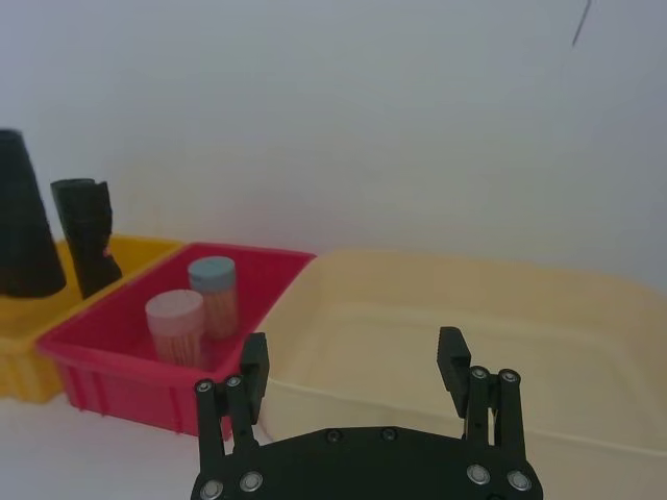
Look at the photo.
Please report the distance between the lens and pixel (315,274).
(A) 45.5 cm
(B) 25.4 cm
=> (A)
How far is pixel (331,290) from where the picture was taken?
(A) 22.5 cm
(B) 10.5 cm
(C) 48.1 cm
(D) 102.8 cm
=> (C)
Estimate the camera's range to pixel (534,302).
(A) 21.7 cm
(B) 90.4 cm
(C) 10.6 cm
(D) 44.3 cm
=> (D)
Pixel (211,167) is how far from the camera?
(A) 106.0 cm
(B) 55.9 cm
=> (B)
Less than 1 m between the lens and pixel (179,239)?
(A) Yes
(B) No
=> (A)
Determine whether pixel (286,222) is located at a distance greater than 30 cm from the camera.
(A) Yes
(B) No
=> (A)
